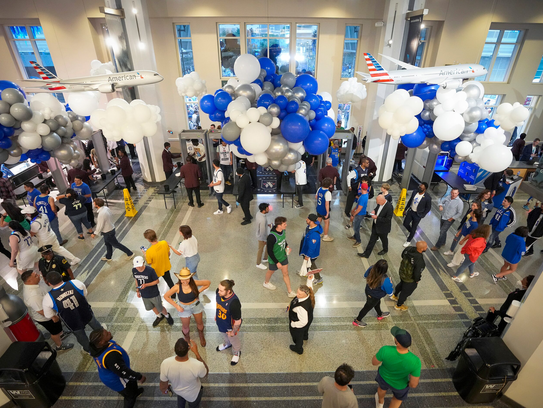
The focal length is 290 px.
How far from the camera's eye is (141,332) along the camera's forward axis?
14.8 feet

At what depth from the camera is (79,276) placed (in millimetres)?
5610

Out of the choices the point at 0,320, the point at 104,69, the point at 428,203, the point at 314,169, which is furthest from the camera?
the point at 314,169

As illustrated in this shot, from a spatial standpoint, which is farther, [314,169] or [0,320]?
[314,169]

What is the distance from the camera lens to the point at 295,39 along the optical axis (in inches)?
494

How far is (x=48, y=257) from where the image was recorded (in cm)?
420

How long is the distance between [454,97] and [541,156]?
2.92m

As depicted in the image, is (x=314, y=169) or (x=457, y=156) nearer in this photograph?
(x=457, y=156)

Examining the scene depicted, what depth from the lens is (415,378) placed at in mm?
3005

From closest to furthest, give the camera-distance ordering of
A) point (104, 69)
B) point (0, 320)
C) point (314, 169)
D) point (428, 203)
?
1. point (0, 320)
2. point (428, 203)
3. point (104, 69)
4. point (314, 169)

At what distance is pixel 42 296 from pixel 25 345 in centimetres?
62

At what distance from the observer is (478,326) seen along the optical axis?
389 centimetres

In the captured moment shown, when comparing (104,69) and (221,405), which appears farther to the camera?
(104,69)

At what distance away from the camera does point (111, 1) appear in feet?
24.8

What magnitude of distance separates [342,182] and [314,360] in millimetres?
6103

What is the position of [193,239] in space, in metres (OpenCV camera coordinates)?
(-1.26, 0.58, 4.65)

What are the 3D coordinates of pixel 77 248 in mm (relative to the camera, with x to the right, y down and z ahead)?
(-4420, 1017, 6491)

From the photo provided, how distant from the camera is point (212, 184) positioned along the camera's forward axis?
736 centimetres

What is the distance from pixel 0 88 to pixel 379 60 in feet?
34.4

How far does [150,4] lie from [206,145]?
7164 mm

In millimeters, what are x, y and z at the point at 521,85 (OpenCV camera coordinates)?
(10878, -5170, 12835)

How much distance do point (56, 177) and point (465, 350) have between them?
10.5m

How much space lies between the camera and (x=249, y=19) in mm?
11962
